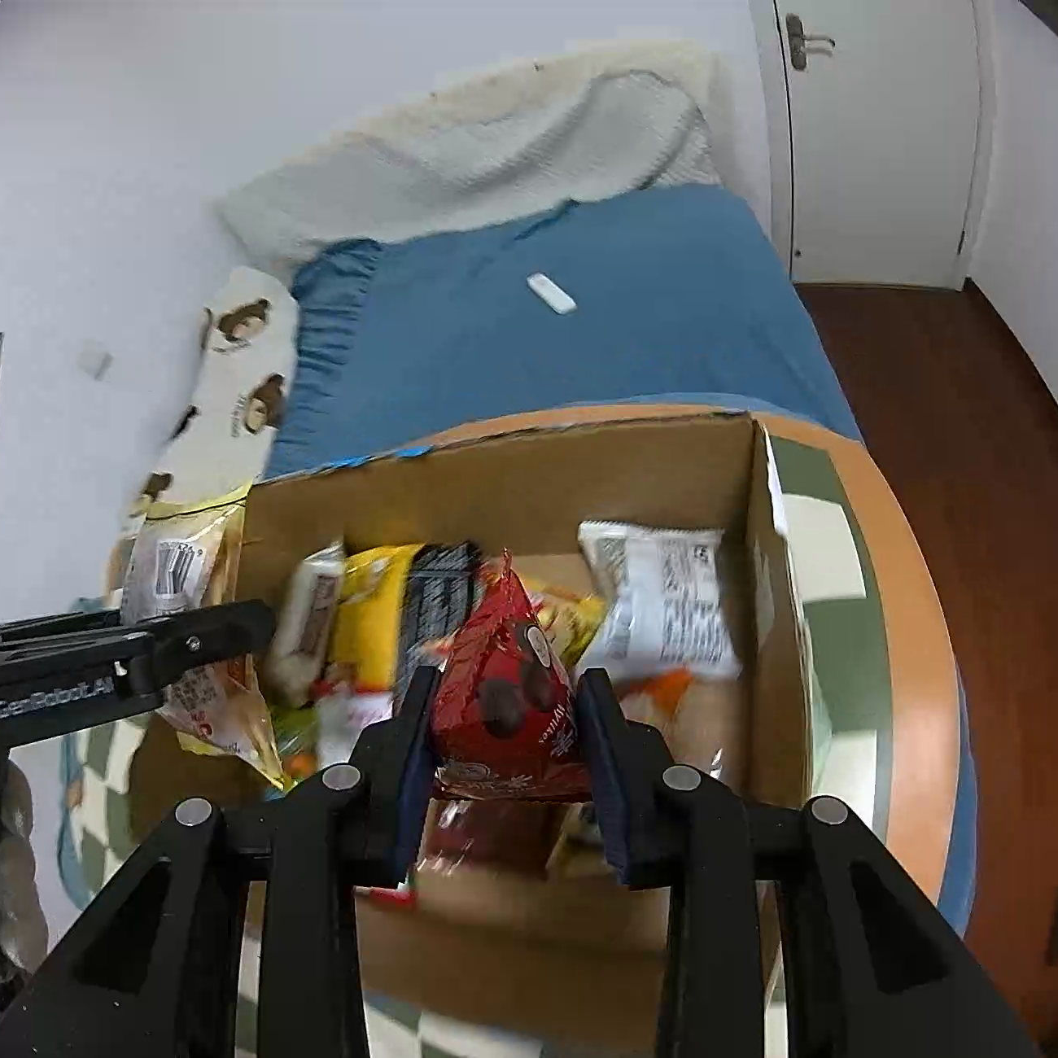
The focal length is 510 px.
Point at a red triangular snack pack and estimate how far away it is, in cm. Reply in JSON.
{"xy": [501, 710], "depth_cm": 9.9}
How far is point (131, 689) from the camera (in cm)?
9.5
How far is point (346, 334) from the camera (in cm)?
116.0
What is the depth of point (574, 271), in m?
1.01
